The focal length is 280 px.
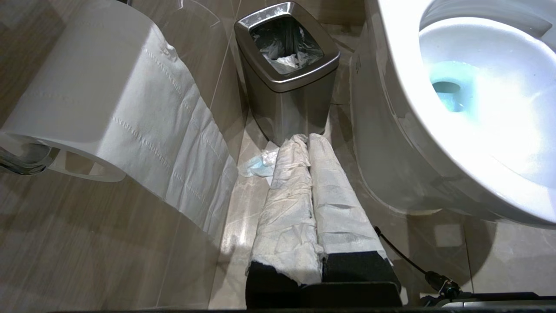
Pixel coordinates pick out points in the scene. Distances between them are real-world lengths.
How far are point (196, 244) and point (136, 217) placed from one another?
0.718ft

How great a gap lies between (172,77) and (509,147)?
56.0cm

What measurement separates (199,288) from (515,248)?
0.746 metres

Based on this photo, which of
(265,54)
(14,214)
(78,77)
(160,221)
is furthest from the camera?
(265,54)

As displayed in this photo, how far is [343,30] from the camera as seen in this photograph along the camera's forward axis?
1046 mm

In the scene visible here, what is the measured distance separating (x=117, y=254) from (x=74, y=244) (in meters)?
0.068

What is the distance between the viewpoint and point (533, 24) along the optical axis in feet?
1.640

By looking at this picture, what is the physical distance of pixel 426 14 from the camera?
46.9cm

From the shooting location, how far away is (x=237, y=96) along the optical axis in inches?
29.72

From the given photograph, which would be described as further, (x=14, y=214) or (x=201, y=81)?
(x=201, y=81)

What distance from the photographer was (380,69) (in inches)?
17.97

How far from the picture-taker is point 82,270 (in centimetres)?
26.9

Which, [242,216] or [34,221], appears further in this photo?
[242,216]

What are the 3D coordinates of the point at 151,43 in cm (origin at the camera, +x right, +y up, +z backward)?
(-8.7, 8.0, -19.2)

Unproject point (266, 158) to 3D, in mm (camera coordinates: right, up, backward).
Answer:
(-34, 4, -797)

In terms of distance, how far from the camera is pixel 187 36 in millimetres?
446

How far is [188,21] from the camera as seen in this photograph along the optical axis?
44.8 centimetres

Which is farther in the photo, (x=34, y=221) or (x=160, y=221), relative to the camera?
(x=160, y=221)

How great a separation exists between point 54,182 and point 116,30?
142 millimetres

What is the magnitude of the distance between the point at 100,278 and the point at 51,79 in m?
0.225

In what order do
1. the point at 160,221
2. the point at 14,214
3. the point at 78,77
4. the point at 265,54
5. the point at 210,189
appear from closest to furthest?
the point at 78,77
the point at 14,214
the point at 210,189
the point at 160,221
the point at 265,54

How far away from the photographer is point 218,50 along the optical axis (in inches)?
22.65

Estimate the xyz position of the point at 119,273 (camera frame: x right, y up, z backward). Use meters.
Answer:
(-0.184, -0.131, -0.324)
